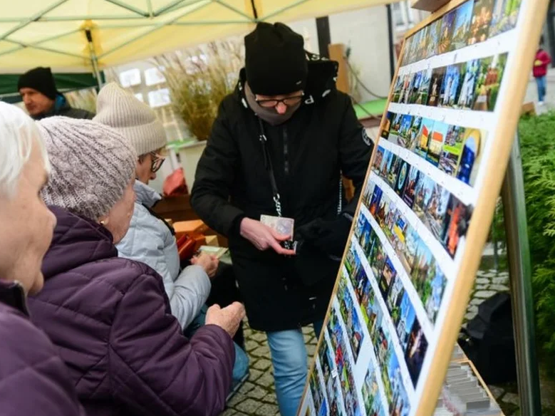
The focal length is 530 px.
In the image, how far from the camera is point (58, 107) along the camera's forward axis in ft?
14.8

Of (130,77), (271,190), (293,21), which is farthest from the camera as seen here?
(130,77)

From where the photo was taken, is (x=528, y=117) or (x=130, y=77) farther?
(x=130, y=77)

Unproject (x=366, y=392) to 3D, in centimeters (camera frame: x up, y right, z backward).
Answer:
(-37, 18, -106)

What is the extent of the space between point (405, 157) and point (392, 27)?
10.2m

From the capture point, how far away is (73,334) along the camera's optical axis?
1019 mm

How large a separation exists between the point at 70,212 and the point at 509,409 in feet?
8.35

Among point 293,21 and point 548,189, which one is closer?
point 548,189

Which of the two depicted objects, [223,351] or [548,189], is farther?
[548,189]

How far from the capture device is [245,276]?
7.72 feet

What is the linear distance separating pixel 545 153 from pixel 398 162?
9.21 ft

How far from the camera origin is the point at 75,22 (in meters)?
4.82

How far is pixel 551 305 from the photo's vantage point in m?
2.41

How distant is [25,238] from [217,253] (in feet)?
7.01

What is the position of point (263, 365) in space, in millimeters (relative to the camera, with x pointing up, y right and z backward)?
(-1125, -100, -3751)

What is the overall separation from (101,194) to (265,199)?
42.8 inches

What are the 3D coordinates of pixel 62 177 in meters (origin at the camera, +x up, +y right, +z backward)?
(0.07, -0.51, -1.21)

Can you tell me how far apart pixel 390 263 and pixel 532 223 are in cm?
233

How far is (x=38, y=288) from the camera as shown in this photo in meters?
0.87

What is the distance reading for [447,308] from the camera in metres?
0.75

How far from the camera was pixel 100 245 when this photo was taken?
1.14m

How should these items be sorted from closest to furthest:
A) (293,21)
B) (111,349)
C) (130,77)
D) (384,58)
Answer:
(111,349), (293,21), (130,77), (384,58)

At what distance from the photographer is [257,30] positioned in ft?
7.20
